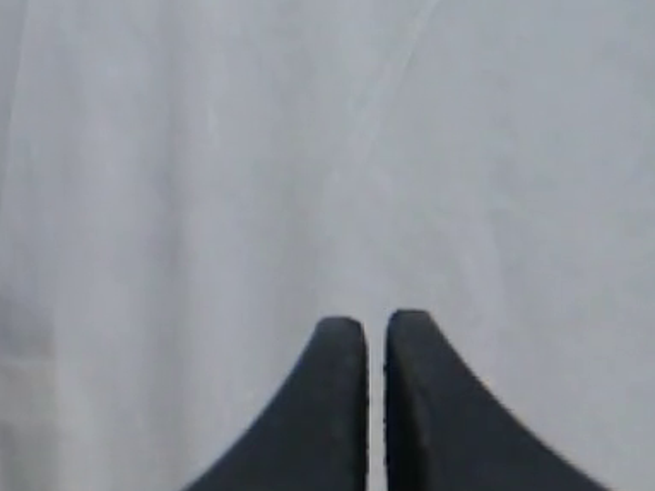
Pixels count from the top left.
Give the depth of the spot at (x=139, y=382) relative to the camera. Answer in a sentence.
It's about 71.9 cm away.

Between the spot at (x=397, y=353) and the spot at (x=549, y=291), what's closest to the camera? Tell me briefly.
The spot at (x=397, y=353), it seems.

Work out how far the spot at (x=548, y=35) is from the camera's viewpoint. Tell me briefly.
Estimated at 62.4 cm.

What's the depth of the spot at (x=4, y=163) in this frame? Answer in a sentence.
It's about 71.2 cm away.

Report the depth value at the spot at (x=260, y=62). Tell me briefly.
Close to 68.0 cm.

